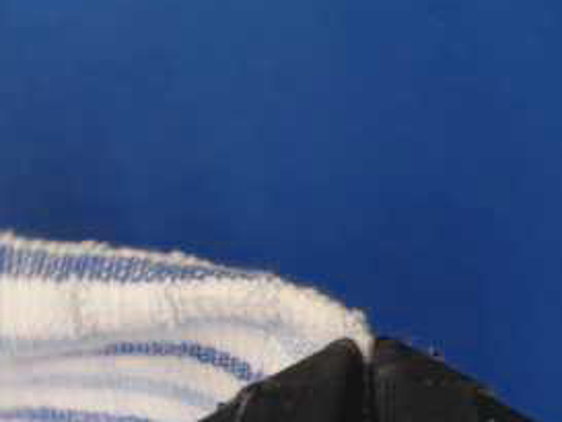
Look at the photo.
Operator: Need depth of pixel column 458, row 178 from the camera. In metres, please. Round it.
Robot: 0.35 metres
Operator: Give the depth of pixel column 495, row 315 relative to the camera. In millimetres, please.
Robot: 333 millimetres
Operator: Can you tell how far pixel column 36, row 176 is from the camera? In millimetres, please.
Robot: 349 millimetres
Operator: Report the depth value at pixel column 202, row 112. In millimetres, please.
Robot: 359 millimetres
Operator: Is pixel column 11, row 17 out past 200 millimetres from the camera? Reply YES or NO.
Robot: YES
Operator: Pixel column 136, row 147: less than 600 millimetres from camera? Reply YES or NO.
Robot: YES
